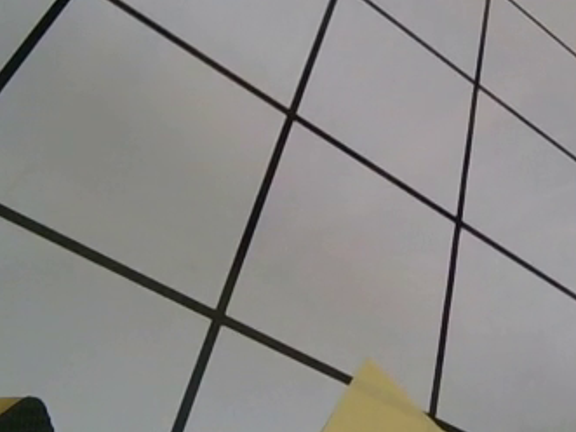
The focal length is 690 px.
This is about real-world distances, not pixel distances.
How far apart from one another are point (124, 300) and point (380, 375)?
10.4 cm

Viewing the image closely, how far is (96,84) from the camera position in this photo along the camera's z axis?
0.259 meters

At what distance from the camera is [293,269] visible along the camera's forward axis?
0.272m

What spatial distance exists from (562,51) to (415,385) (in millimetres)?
294

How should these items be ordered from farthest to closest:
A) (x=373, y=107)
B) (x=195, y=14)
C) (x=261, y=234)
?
(x=373, y=107) → (x=195, y=14) → (x=261, y=234)

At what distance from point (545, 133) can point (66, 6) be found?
0.920ft

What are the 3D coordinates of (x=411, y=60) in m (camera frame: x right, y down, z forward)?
(0.067, -0.084, 0.364)

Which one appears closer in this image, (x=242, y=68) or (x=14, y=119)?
(x=14, y=119)

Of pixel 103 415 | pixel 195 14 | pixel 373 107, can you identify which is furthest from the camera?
pixel 373 107

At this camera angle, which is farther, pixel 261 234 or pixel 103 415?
pixel 261 234

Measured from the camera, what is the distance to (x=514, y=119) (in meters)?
0.394

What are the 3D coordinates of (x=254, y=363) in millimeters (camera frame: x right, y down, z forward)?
(-11, 51, 248)

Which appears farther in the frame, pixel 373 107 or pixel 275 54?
pixel 373 107

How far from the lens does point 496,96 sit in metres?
0.394

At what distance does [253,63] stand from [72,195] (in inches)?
4.12

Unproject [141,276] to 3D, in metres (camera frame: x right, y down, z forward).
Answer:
(-0.048, 0.020, 0.239)

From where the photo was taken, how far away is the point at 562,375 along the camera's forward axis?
32.9 centimetres

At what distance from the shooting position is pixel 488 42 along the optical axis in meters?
0.412

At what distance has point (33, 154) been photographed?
0.776ft

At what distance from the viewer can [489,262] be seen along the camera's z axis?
13.14 inches

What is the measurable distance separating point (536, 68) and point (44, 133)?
1.041 feet

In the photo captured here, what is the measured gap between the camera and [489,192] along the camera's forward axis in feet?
1.166

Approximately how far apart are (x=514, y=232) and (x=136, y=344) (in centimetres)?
21.0
